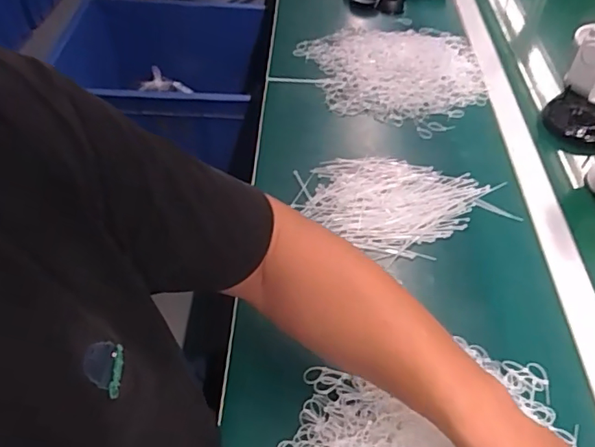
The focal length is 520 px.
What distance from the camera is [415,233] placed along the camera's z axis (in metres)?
0.595

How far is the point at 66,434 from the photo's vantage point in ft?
0.806

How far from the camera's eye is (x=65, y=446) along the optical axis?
0.244 m

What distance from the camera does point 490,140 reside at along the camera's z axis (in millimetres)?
719

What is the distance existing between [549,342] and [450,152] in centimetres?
29.7

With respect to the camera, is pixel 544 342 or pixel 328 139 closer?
pixel 544 342

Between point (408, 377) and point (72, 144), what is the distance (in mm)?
249

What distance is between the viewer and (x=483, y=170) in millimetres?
669

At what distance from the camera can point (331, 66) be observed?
0.833 meters

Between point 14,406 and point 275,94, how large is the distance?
638 mm

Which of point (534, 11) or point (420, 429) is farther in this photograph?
point (534, 11)

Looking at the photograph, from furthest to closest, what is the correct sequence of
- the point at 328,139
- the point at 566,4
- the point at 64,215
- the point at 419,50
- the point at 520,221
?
the point at 566,4 > the point at 419,50 > the point at 328,139 > the point at 520,221 > the point at 64,215

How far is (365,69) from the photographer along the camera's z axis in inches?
31.75

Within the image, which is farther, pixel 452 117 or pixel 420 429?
pixel 452 117

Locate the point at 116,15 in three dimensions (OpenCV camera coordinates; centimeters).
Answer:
(-42.9, -49.7, 130.0)

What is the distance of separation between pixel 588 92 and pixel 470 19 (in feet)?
0.918

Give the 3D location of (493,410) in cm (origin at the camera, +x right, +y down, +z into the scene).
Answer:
(13.1, 12.5, 33.3)

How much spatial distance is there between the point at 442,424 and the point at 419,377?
0.034m

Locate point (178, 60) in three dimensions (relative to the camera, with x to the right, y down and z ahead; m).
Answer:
(-0.288, -0.398, 1.312)

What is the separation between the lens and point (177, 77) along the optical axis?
134.1 centimetres

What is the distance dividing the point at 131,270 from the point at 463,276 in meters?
0.377

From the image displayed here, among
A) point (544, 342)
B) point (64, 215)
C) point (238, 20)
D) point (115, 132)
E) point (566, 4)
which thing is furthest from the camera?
point (566, 4)

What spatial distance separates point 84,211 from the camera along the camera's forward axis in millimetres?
265
